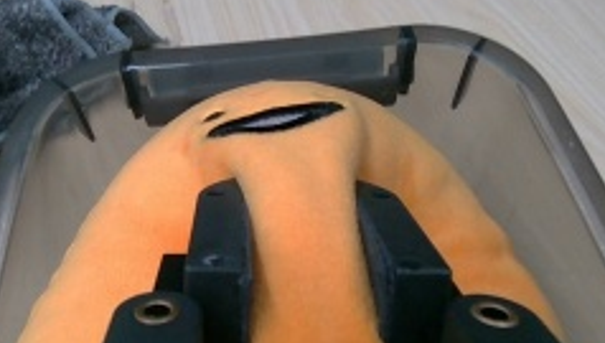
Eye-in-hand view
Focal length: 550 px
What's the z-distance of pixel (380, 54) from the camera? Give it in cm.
Around 19.0 centimetres

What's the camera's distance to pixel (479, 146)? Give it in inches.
Around 7.8 inches

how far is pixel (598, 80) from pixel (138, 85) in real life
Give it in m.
Around 0.295 metres

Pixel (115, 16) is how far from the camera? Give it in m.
Around 0.335 metres

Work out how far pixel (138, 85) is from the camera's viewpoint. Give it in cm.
Around 18.3 centimetres

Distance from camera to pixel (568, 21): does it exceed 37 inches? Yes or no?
No

